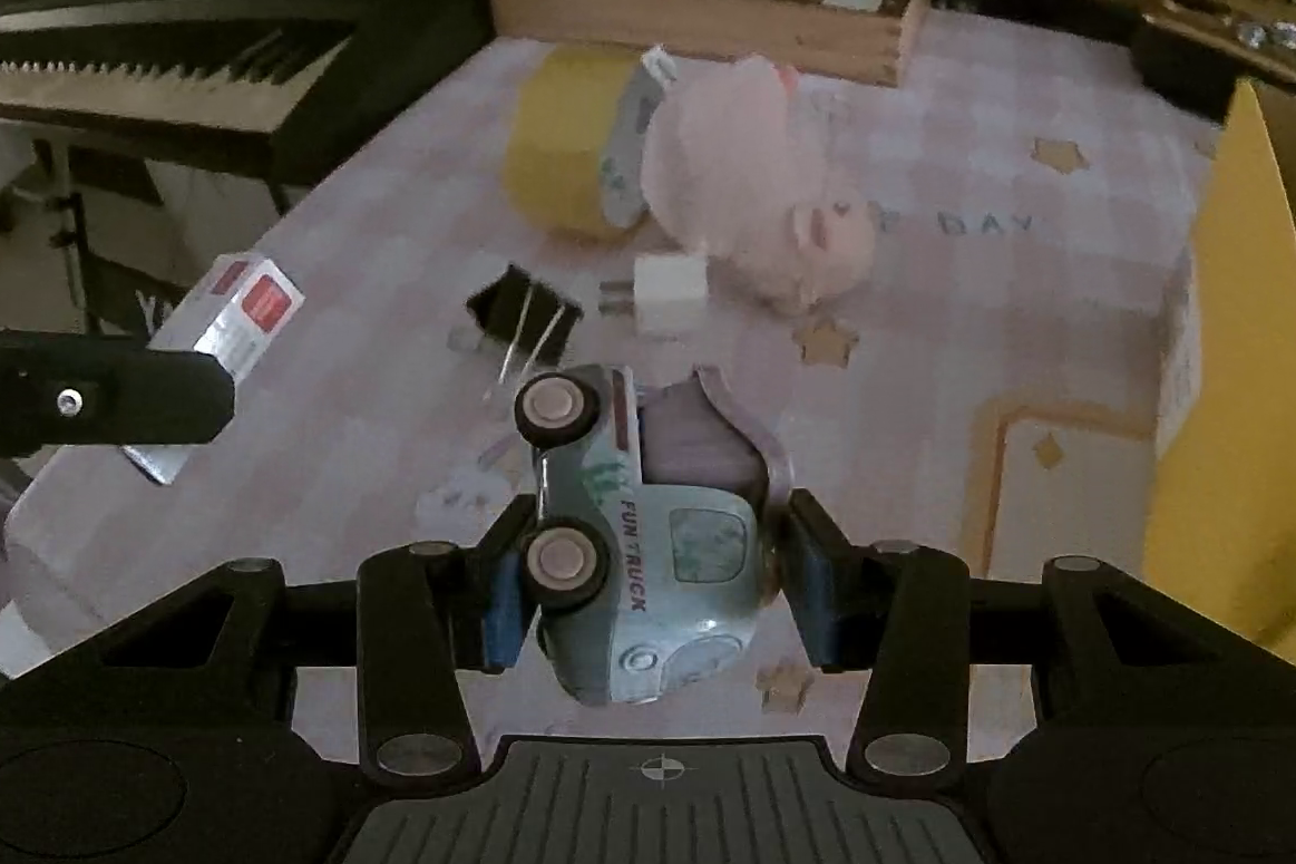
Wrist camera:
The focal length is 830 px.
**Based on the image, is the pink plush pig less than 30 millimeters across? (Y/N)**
N.

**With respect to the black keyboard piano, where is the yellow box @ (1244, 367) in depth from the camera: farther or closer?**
Closer.

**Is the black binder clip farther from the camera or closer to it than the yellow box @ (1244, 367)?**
Farther.

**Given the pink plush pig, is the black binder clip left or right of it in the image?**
Left.

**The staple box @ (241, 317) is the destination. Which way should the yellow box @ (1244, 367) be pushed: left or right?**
Left.

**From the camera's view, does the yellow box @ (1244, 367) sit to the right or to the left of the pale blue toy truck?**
Right.

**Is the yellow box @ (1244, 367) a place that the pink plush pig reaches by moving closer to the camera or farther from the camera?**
Closer.

